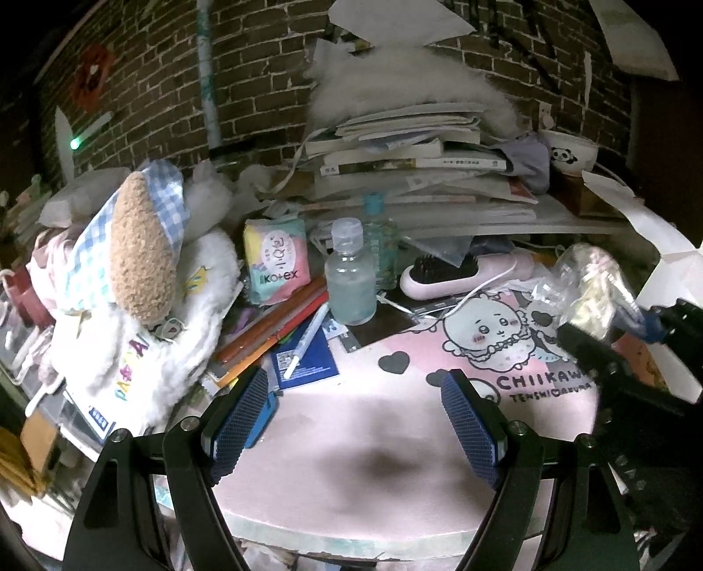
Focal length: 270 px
Q: In this picture, how far from the camera is the spot at pixel (429, 416)?
A) 7.8 inches B) 4.6 inches
A: A
Q: Between the spot at pixel (265, 240) and the spot at pixel (269, 106), which is further from where the shot was taken?
A) the spot at pixel (265, 240) B) the spot at pixel (269, 106)
A: B
Q: At what distance from the camera does the spot at pixel (560, 377) appear?
A) 5.3 inches B) 8.0 inches C) 3.5 inches D) 12.1 inches
A: B
Q: Going by depth from the camera, is the spot at pixel (204, 228) the nearer one relative to the spot at pixel (486, 232)?
A) No B) Yes
A: B
Q: Say whether the spot at pixel (468, 504) is located less than 3 inches from the camera that shot this.
A) Yes B) No
A: B
